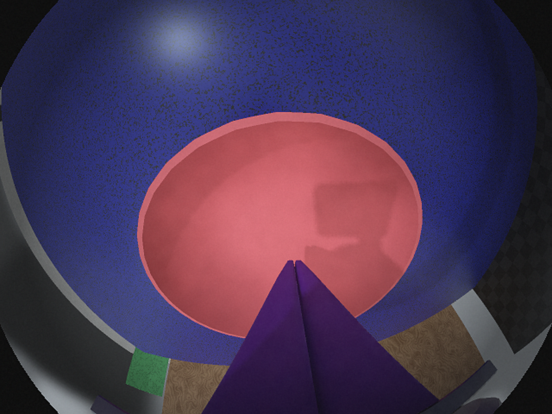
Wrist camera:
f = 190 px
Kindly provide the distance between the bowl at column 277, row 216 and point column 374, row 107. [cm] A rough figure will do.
I'd say 9 cm.

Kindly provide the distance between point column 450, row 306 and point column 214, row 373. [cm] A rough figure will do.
I'd say 85 cm.

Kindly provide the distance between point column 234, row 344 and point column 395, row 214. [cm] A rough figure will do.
I'd say 28 cm.

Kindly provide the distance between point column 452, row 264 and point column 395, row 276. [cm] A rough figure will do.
I'd say 21 cm.

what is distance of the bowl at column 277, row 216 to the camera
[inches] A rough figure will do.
Roughly 5 in.

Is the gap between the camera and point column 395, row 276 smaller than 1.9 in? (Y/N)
N.

